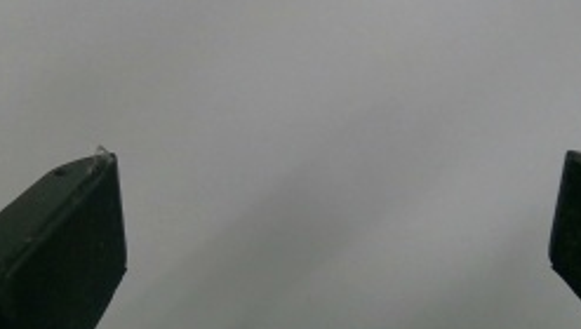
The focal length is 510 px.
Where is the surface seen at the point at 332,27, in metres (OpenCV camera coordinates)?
(0.014, -0.044, 0.163)

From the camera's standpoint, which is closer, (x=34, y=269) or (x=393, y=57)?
(x=34, y=269)

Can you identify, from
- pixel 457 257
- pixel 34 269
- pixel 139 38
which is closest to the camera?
pixel 34 269

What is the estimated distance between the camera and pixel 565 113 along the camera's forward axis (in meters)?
0.152

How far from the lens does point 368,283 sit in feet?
0.478

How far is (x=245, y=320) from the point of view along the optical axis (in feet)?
0.477

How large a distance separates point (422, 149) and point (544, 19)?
0.191ft

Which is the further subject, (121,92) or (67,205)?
(121,92)

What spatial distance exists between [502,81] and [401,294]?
7.1 cm

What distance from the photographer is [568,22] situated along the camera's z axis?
159mm

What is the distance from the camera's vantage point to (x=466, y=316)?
0.142 metres

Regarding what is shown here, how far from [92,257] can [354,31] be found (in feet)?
0.363

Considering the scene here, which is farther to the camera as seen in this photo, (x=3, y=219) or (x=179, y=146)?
(x=179, y=146)

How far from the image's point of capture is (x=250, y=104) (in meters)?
0.160

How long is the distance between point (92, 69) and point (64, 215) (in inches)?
4.09

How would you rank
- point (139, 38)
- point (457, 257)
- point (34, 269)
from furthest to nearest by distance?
point (139, 38)
point (457, 257)
point (34, 269)

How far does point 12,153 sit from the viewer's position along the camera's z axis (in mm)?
161

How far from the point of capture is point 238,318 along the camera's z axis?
0.146 m

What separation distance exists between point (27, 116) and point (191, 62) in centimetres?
5.6

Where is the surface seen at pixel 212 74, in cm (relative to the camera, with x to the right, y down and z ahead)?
(-2.5, -2.9, 16.3)

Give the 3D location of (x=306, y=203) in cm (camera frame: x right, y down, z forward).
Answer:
(0.5, 1.1, 15.1)

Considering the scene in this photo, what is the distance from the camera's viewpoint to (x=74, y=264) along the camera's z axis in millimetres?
78

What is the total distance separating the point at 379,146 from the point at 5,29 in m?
0.132
